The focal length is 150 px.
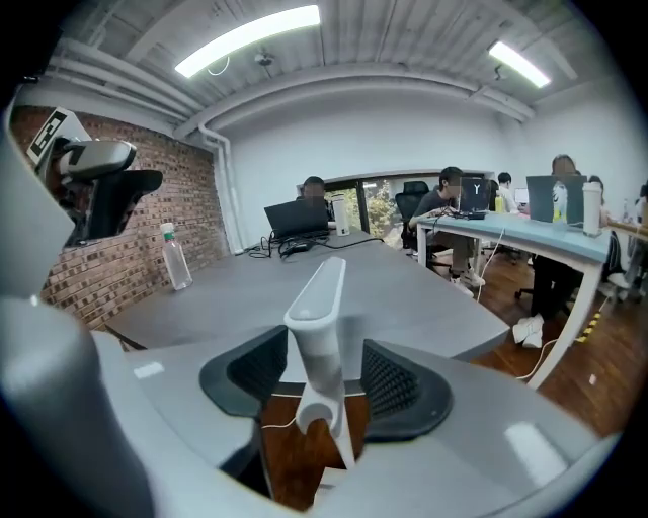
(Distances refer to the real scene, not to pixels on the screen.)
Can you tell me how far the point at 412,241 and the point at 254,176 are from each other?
230.4 centimetres

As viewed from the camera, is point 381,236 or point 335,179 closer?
point 335,179

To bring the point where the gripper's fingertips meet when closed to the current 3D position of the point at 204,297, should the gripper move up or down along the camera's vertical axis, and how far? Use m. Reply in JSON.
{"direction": "down", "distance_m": 0.042}

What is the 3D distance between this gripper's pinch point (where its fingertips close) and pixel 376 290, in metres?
0.14

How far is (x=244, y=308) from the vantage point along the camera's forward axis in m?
0.22

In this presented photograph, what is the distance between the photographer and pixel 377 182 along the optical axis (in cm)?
213.5

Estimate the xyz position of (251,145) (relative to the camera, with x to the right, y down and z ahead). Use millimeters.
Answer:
(-1158, -1655, 1847)

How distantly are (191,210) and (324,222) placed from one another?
1907mm

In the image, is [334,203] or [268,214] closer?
[334,203]

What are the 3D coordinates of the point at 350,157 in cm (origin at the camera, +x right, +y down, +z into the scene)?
(31.4, -138.4, 192.2)

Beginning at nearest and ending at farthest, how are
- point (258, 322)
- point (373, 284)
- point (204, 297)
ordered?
point (258, 322) → point (373, 284) → point (204, 297)

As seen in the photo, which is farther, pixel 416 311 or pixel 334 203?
pixel 334 203

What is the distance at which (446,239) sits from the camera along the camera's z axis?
117.0cm

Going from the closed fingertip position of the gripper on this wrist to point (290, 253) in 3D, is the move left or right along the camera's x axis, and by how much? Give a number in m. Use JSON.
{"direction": "left", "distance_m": 0.135}

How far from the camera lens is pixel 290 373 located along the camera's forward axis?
112 mm

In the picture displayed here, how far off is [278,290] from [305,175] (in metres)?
2.12

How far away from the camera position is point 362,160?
1931mm

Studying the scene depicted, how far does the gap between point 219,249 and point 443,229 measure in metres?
2.69

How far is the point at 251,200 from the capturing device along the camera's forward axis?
2.08 metres

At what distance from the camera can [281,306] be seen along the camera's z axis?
223 millimetres

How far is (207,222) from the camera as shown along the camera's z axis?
1817 millimetres

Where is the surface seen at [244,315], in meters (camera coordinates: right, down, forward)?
(-0.128, 0.092, 0.205)

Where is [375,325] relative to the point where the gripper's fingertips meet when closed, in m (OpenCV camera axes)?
(0.058, 0.025, 0.048)

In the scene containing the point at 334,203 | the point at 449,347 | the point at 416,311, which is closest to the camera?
the point at 449,347

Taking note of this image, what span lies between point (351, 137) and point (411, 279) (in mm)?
2353

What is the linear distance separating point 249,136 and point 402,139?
7.535ft

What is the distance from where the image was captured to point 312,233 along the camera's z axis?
0.93m
